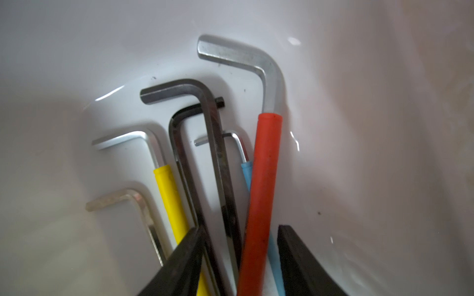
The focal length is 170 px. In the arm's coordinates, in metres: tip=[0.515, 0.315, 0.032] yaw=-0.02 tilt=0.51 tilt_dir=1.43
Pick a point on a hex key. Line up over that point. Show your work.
Hex key: at (130, 194)
Spot straight below the gripper: (237, 237)
Offset right in the image ~ -0.067 m
Offset up in the image ~ 0.022 m
Image right, in the arm's axes = (cos(yaw), sin(yaw)) = (cos(-0.02), sin(-0.02)) = (1.000, -0.020)
Image up, in the arm's axes = (-sin(yaw), cos(yaw)) = (0.020, 1.000)
Move = offset right * image right + offset up * image up = -0.067 * (1.000, -0.020) + 0.022 * (0.020, 1.000) = (-0.067, 0.023) m
Target = tip + move = (0.515, 0.315) + (-0.067, 0.023) = (0.448, 0.338) m
Length of the move = sqrt((-0.067)**2 + 0.023**2) = 0.071 m
Lined up before the move (within 0.02 m)? 0.071 >= 0.02, so no
